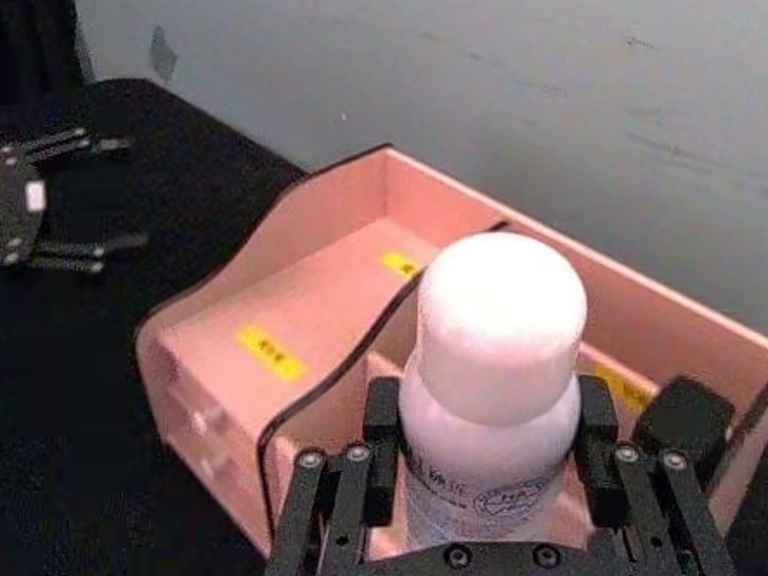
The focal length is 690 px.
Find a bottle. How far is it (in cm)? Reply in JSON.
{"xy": [488, 403], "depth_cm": 12.9}
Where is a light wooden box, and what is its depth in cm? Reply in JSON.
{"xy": [260, 360], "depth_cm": 36.1}
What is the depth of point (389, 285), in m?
0.42
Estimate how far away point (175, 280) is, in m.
0.55
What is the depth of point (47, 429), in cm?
41.6
